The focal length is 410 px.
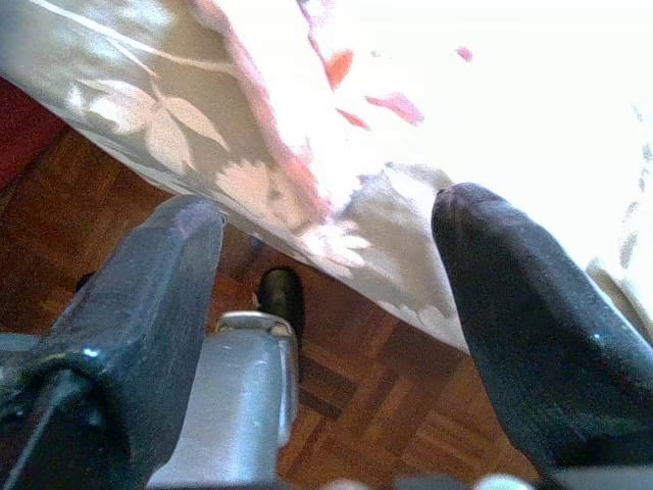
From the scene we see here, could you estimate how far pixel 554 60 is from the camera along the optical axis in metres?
0.213

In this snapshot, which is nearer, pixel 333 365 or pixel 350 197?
pixel 350 197

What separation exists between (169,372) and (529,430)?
0.060m

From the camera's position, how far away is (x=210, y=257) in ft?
0.299

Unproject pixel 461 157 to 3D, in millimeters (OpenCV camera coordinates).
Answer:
(72, -44, 214)

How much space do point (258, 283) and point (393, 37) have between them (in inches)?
26.41

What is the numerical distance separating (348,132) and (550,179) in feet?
0.375

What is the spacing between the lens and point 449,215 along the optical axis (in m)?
0.095

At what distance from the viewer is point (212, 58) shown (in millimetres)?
209

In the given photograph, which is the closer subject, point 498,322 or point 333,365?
point 498,322

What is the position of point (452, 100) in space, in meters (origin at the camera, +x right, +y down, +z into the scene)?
(0.066, -0.072, 0.210)

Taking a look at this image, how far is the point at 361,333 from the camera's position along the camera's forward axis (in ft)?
2.661

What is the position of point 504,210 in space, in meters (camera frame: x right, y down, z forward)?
(0.034, -0.006, 0.077)

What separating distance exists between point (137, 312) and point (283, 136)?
150 mm

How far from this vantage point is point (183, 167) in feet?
0.839

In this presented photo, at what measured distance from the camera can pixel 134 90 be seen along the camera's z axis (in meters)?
0.232

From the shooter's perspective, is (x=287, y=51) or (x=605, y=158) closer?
(x=287, y=51)

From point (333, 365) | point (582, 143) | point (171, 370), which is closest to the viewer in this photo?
point (171, 370)

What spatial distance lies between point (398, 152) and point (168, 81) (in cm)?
13.1

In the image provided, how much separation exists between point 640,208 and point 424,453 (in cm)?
76.9

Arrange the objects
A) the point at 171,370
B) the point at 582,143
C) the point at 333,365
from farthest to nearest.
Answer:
the point at 333,365, the point at 582,143, the point at 171,370

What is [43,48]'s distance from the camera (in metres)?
0.229

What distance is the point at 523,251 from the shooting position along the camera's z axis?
67 mm
